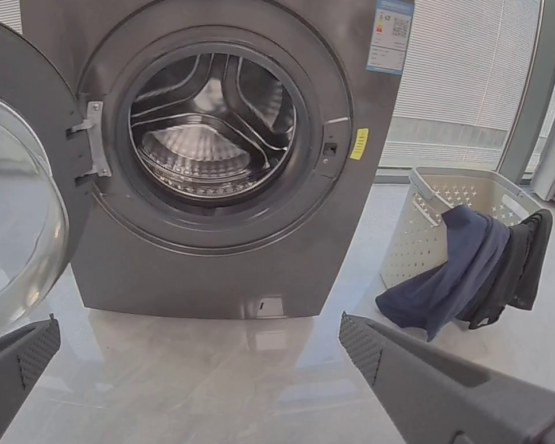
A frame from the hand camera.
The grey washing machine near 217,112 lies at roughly 27in from the camera.
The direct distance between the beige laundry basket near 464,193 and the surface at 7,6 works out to 71in.
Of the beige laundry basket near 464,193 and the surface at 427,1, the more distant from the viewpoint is the surface at 427,1.
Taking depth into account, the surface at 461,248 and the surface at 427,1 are 45in apart.
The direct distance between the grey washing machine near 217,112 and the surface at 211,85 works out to 3in.
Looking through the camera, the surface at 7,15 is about 26in away.
